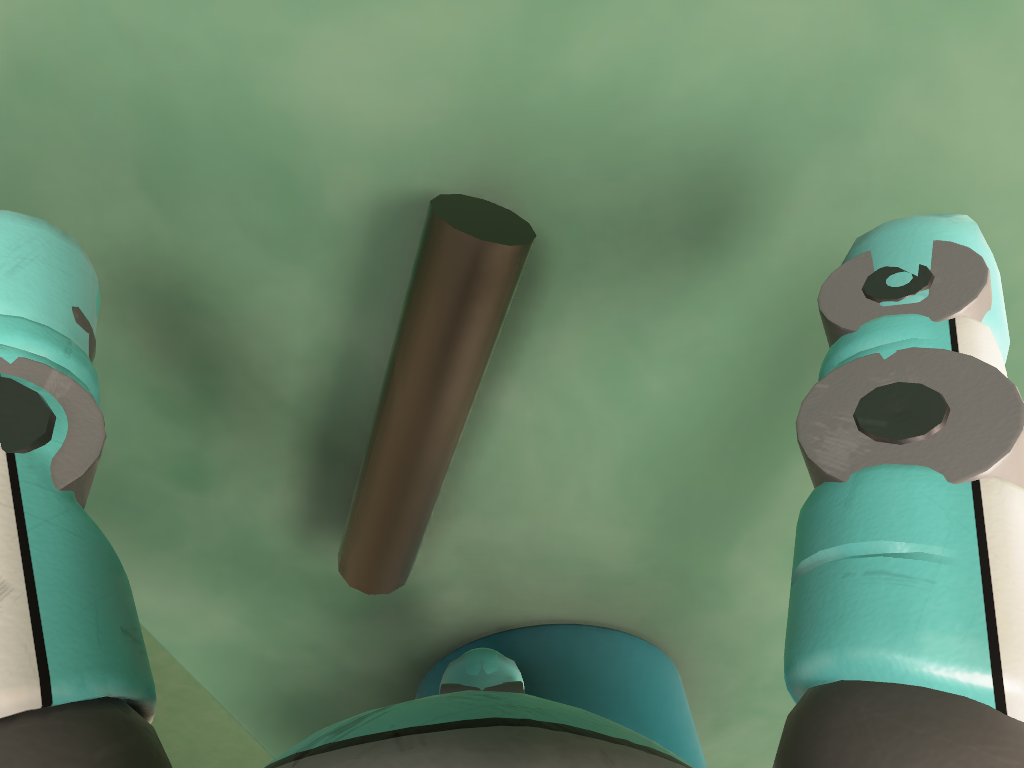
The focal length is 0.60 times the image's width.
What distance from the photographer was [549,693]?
0.603 feet

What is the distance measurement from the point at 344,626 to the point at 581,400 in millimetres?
113

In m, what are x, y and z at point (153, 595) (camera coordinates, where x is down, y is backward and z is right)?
(0.063, -0.186, -0.107)

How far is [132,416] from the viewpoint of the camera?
0.15 m

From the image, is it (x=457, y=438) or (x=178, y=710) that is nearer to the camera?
(x=457, y=438)

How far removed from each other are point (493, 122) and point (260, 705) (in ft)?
0.71

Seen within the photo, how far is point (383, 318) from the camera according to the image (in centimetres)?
13.5

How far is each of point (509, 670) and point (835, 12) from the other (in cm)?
16.0

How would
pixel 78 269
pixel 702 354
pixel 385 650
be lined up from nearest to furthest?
pixel 78 269
pixel 702 354
pixel 385 650

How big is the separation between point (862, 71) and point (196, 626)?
0.738 ft

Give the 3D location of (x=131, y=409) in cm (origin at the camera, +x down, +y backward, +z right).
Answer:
(0.6, -14.6, -8.9)

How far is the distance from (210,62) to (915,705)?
128 mm

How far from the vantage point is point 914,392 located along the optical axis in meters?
0.07

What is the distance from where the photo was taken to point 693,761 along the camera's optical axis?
0.19m

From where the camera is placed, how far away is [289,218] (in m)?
0.12

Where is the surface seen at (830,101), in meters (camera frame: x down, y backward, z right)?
(-0.051, -0.113, 0.057)

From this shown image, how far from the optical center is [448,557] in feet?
0.60

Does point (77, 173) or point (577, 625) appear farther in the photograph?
point (577, 625)

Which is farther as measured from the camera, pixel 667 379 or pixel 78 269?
pixel 667 379

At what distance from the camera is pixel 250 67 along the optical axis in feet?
0.34

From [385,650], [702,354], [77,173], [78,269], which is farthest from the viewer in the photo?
[385,650]

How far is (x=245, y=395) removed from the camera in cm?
14.5

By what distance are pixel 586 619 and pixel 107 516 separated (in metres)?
0.14
